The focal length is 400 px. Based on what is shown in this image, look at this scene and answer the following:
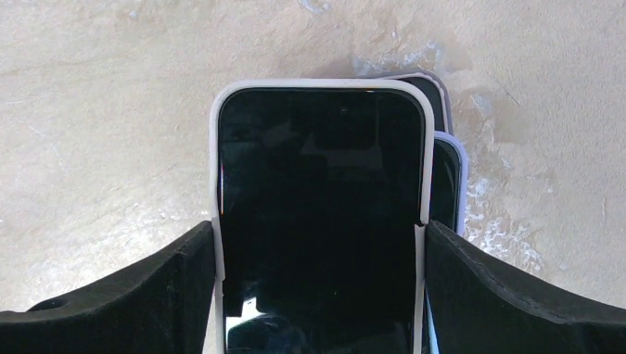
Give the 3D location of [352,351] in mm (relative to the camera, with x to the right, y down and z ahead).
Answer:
(15, 63, 143)

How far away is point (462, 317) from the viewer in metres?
0.102

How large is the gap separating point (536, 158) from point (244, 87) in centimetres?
14.1

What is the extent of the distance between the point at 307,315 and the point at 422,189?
59mm

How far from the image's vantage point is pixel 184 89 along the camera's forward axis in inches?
7.58

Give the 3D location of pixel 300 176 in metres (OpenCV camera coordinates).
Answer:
(-0.004, 0.000, 0.133)

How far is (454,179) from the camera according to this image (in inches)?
6.40

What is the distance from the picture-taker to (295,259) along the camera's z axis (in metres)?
0.138

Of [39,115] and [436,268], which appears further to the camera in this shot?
[39,115]

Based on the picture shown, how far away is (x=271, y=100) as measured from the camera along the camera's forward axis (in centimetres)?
13.0

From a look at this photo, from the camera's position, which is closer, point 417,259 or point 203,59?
point 417,259

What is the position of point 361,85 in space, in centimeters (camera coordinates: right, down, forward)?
(1.5, -2.9, 12.9)

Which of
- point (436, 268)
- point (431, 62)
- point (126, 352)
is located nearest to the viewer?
point (126, 352)

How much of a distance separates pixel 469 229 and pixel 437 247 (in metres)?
0.076

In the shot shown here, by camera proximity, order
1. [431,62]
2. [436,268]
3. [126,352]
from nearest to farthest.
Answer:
[126,352] < [436,268] < [431,62]

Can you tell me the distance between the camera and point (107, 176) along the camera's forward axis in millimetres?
197

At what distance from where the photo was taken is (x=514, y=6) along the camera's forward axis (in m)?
0.183

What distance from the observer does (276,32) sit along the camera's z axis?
189 millimetres

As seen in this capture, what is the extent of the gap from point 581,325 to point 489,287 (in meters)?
0.032

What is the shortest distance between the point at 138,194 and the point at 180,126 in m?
0.039

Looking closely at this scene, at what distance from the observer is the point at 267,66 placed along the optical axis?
0.190m

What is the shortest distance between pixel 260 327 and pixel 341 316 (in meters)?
0.029
